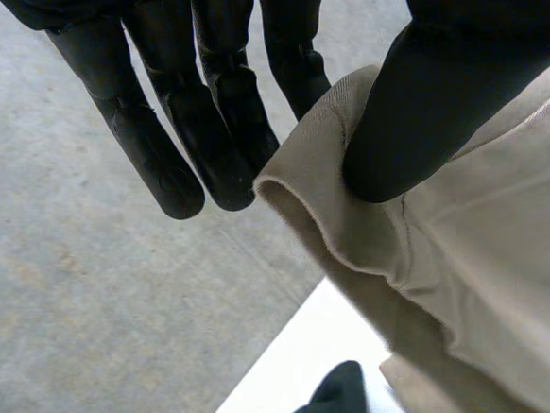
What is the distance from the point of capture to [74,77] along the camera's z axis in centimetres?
66.5

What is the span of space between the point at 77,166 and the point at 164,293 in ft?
0.917

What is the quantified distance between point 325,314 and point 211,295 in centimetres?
23.1

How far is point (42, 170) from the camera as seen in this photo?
2.084ft

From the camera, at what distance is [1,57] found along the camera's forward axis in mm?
621

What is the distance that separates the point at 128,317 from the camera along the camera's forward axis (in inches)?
26.65

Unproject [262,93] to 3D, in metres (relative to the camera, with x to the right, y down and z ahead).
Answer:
(-0.028, -0.248, 0.815)

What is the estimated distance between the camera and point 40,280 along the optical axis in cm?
62.4

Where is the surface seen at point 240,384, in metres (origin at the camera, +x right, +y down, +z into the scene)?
(-0.070, 0.364, 0.749)

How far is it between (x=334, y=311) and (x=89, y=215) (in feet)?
1.601

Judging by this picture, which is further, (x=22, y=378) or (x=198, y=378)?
(x=198, y=378)

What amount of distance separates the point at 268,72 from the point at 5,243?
60.1cm

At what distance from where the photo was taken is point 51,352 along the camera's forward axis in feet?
2.049

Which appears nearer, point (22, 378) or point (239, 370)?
point (22, 378)

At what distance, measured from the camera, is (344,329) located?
2.132 ft

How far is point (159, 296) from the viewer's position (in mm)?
702

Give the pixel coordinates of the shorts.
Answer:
(370, 239)

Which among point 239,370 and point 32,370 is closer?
point 32,370
